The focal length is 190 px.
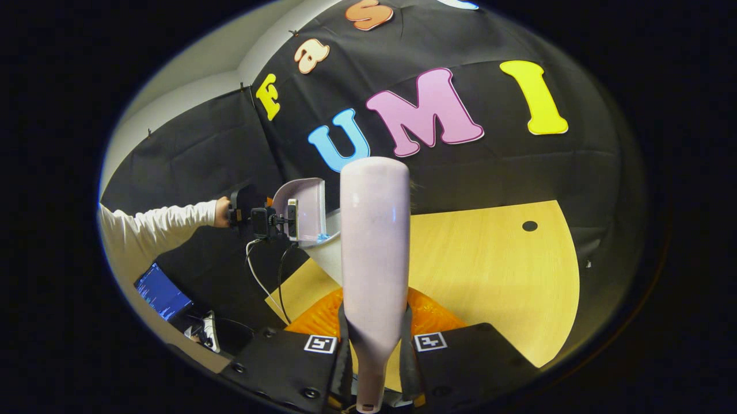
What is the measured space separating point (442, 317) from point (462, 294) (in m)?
0.303

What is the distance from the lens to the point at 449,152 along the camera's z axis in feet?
1.649

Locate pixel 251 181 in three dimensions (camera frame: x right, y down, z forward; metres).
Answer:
(-0.604, -0.268, 0.877)

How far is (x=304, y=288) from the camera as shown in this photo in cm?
62.7

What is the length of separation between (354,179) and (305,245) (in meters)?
0.338

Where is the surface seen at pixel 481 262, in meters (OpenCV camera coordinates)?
(0.265, 0.096, 0.360)

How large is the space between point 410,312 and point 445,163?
0.570 metres

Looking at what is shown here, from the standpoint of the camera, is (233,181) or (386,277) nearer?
(386,277)

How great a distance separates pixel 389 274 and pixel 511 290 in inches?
12.92

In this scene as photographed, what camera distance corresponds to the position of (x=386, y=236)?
0.086 m

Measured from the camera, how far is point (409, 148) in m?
0.565

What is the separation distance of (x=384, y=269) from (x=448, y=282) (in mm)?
357

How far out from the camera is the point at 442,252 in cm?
47.2

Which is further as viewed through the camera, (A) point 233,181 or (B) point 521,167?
(A) point 233,181

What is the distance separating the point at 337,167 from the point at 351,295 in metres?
0.767

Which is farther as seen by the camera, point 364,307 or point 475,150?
point 475,150

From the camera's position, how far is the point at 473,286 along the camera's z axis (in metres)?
0.323

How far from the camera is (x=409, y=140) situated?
54.4 cm

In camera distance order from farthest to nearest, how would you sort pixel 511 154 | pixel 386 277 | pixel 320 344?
1. pixel 511 154
2. pixel 386 277
3. pixel 320 344

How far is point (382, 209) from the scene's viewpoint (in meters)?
0.086

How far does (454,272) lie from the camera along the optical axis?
38.7 centimetres

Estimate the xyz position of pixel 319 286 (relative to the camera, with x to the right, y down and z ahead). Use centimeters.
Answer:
(-15.0, 23.7, 60.1)

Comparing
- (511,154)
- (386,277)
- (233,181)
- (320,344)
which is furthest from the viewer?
(233,181)
